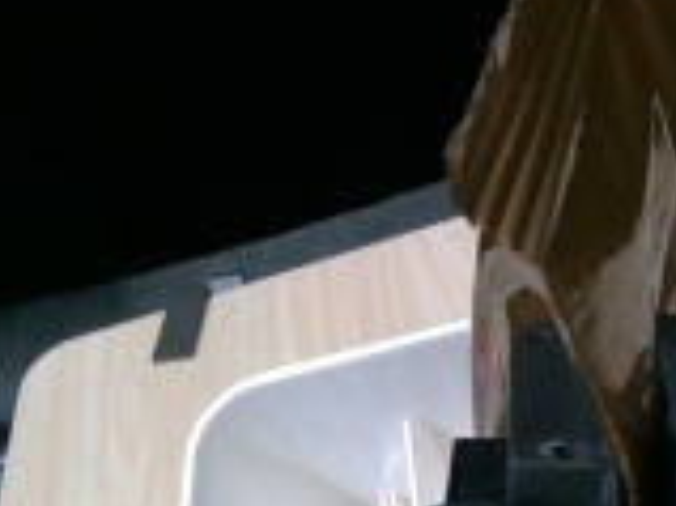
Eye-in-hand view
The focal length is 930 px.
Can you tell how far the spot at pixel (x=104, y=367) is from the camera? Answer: 48.6 cm
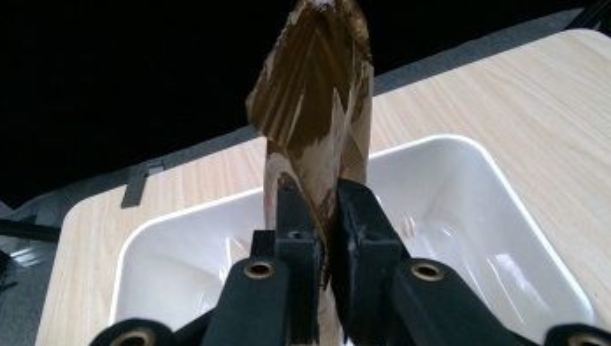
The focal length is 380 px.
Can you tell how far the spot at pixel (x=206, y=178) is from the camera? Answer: 39.8 cm
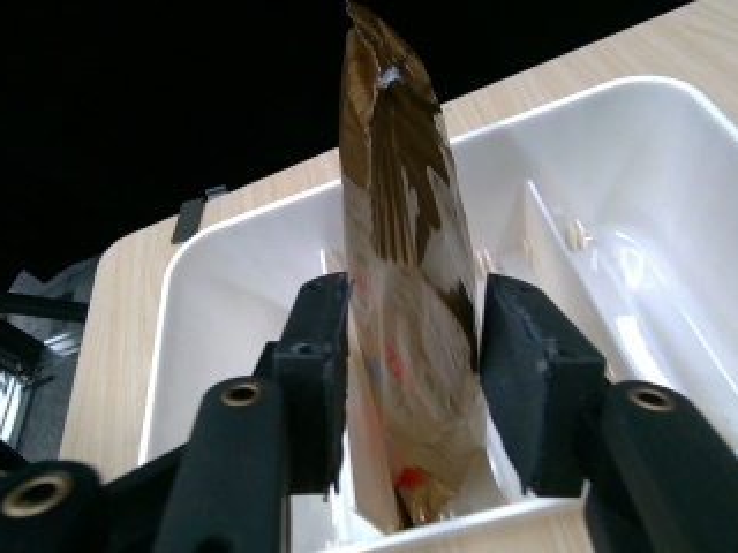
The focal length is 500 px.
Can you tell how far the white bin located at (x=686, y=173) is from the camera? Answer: 21.0 cm
